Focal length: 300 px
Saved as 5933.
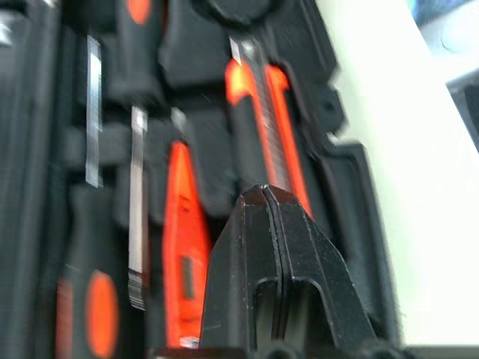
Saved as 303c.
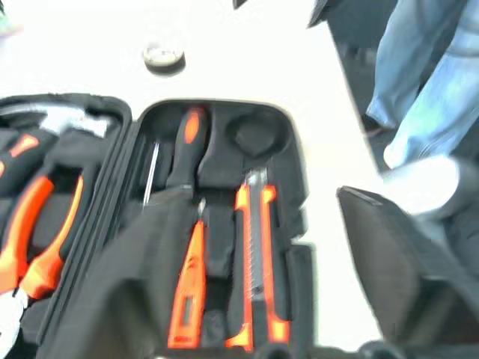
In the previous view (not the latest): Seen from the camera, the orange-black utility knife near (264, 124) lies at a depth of 12.9 cm.
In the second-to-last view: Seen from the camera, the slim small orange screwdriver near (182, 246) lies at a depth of 11.8 cm.
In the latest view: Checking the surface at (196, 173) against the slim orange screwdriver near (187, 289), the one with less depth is the slim orange screwdriver near (187, 289).
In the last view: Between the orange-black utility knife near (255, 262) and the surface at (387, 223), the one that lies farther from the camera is the orange-black utility knife near (255, 262).
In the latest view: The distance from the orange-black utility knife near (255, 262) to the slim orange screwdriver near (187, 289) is 4.6 cm.
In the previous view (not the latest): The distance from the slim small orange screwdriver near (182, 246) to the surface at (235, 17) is 12.6 cm.
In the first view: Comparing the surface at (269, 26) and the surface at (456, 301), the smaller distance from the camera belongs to the surface at (456, 301).
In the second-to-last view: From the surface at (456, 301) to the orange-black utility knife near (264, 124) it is 11.3 cm.
